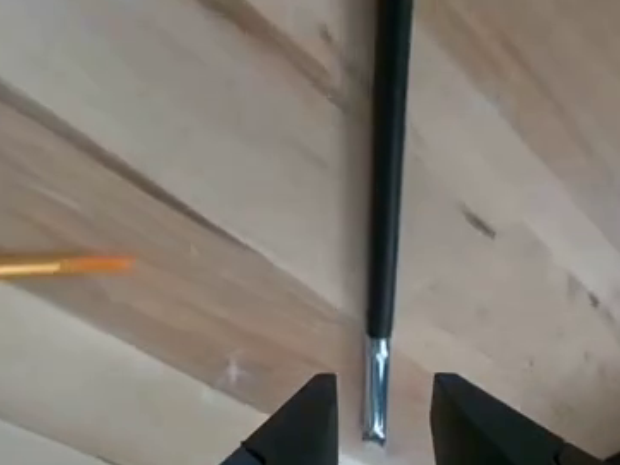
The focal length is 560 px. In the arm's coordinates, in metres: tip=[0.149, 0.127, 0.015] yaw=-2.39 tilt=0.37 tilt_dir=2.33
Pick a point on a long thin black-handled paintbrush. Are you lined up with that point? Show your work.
Long thin black-handled paintbrush: pixel (383, 193)
Spot straight below the gripper: (385, 298)
Offset right in the picture ≈ -0.002 m
Offset up in the picture ≈ 0.028 m
Picture right, in the arm's axes = (cos(yaw), sin(yaw)) = (cos(-2.39), sin(-2.39)) = (-0.731, -0.683)
Picture up, in the arm's axes = (-sin(yaw), cos(yaw)) = (0.683, -0.731)
Move = offset right × picture right + offset up × picture up = -0.002 × (-0.731, -0.683) + 0.028 × (0.683, -0.731) = (0.021, -0.019) m
New position = tip + move = (0.149, 0.127) + (0.021, -0.019) = (0.170, 0.108) m
Length of the move = √(0.021² + (-0.019)²) = 0.028 m
Lined up (within 0.02 m)? 0.028 ≥ 0.02, so no
